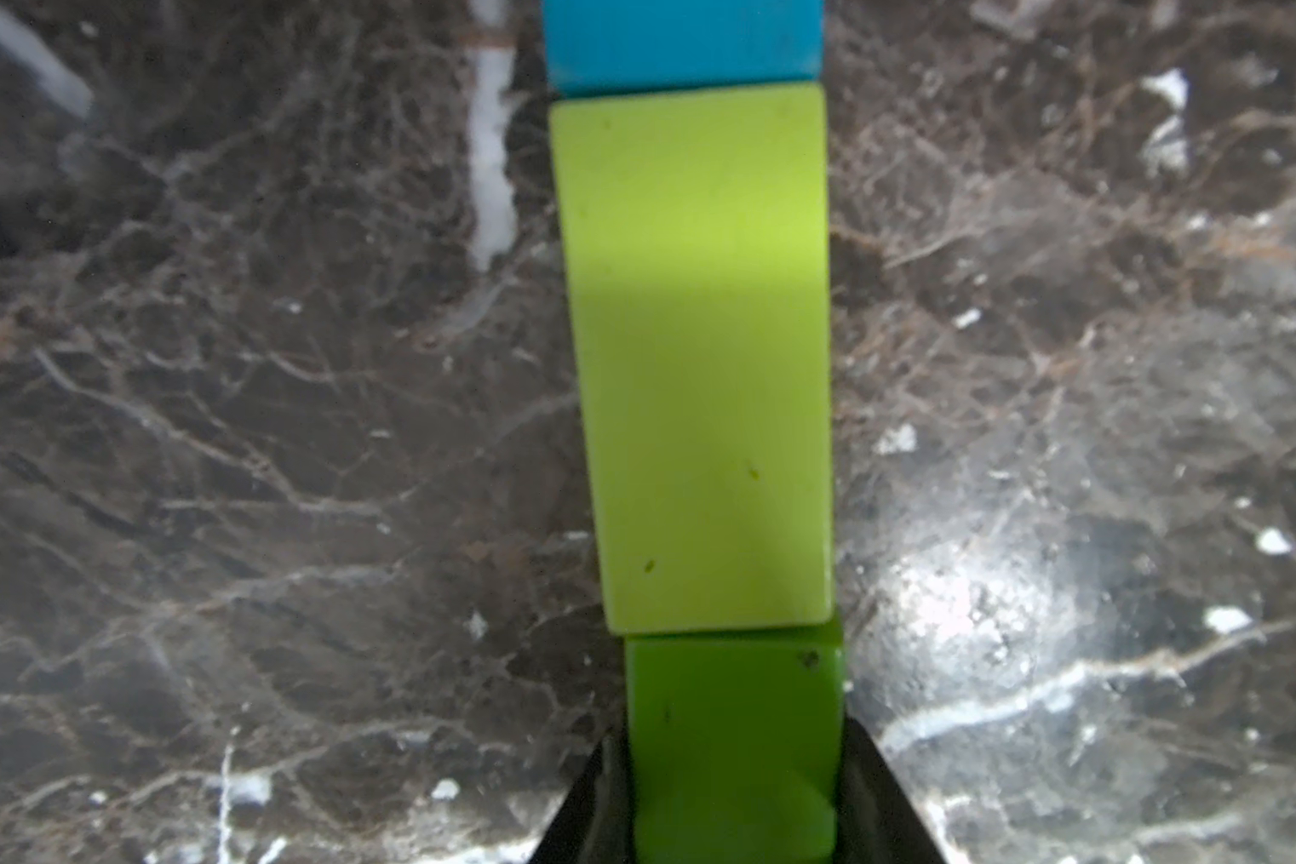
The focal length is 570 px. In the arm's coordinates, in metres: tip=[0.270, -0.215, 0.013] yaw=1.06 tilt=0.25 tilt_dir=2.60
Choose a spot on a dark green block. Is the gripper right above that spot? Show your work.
Dark green block: at (733, 775)
Going straight down, the gripper lands at: (723, 746)
Offset right in the image ≈ 0.002 m
Offset up in the image ≈ 0.008 m (measured in the arm's xy plane; from this camera angle, the point appears below the landing spot)
Image right, in the arm's axes = (cos(yaw), sin(yaw)) = (cos(1.06), sin(1.06)) = (0.489, 0.872)
Image up, in the arm's axes = (-sin(yaw), cos(yaw)) = (-0.872, 0.489)
Move = offset right * image right + offset up * image up = 0.002 * (0.489, 0.872) + 0.008 * (-0.872, 0.489) = (-0.006, 0.006) m
New position = tip + move = (0.270, -0.215) + (-0.006, 0.006) = (0.264, -0.209) m
Length of the move = sqrt((-0.006)^2 + 0.006^2) = 0.008 m
Lined up (within 0.02 m)? 0.008 < 0.02, so yes
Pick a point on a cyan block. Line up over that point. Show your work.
Cyan block: at (679, 5)
Going straight down, the gripper lands at: (723, 746)
Offset right in the image ≈ -0.004 m
Offset up in the image ≈ 0.097 m
Image right, in the arm's axes = (cos(yaw), sin(yaw)) = (cos(1.06), sin(1.06)) = (0.489, 0.872)
Image up, in the arm's axes = (-sin(yaw), cos(yaw)) = (-0.872, 0.489)
Move = offset right * image right + offset up * image up = -0.004 * (0.489, 0.872) + 0.097 * (-0.872, 0.489) = (-0.087, 0.044) m
New position = tip + move = (0.270, -0.215) + (-0.087, 0.044) = (0.183, -0.171) m
Length of the move = sqrt((-0.087)^2 + 0.044^2) = 0.097 m
Lined up before the move (within 0.02 m)? 0.097 >= 0.02, so no
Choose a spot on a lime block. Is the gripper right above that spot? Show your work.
Lime block: at (699, 350)
Going straight down, the gripper lands at: (723, 746)
Offset right in the image ≈ -0.002 m
Offset up in the image ≈ 0.063 m
Image right, in the arm's axes = (cos(yaw), sin(yaw)) = (cos(1.06), sin(1.06)) = (0.489, 0.872)
Image up, in the arm's axes = (-sin(yaw), cos(yaw)) = (-0.872, 0.489)
Move = offset right * image right + offset up * image up = -0.002 * (0.489, 0.872) + 0.063 * (-0.872, 0.489) = (-0.056, 0.029) m
New position = tip + move = (0.270, -0.215) + (-0.056, 0.029) = (0.214, -0.186) m
Length of the move = sqrt((-0.056)^2 + 0.029^2) = 0.063 m
Lined up (within 0.02 m)? 0.063 >= 0.02, so no
